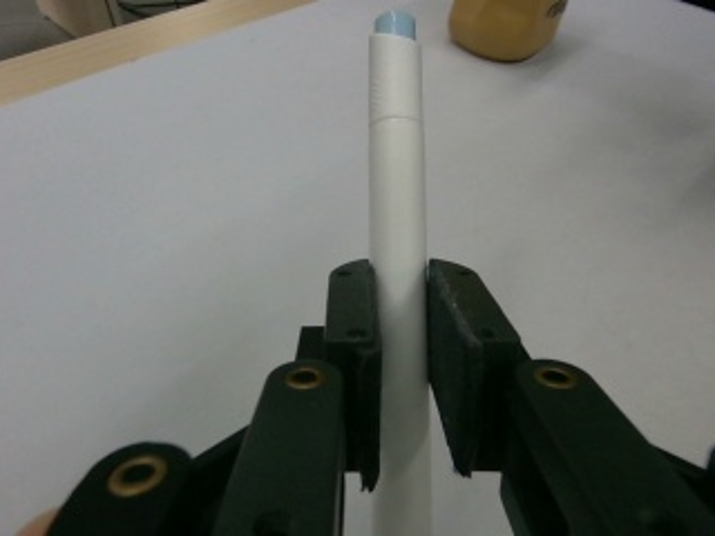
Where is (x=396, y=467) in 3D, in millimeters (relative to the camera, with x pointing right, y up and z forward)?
(7, -35, 85)

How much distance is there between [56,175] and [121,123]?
4.8 centimetres

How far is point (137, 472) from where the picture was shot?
5.8 centimetres

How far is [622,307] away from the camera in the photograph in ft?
0.653

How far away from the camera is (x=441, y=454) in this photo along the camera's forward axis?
0.156 metres

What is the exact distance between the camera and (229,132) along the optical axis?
0.263 metres

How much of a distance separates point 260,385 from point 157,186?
0.120 meters

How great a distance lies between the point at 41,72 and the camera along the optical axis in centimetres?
32.6

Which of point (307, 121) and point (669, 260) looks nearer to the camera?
point (669, 260)

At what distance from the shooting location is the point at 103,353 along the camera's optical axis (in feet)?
0.570

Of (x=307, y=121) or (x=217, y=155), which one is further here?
(x=307, y=121)

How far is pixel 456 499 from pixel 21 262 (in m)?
0.191

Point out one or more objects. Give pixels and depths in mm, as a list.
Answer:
- wooden cup [506,27]: 308 mm
- white pen [398,224]: 90 mm

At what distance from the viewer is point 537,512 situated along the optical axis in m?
0.063

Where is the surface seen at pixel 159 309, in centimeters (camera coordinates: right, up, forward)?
(-7.6, -1.6, 18.7)

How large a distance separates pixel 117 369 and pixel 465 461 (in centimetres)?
14.1

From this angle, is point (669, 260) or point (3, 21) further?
point (3, 21)

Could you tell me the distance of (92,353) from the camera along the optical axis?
6.83 inches
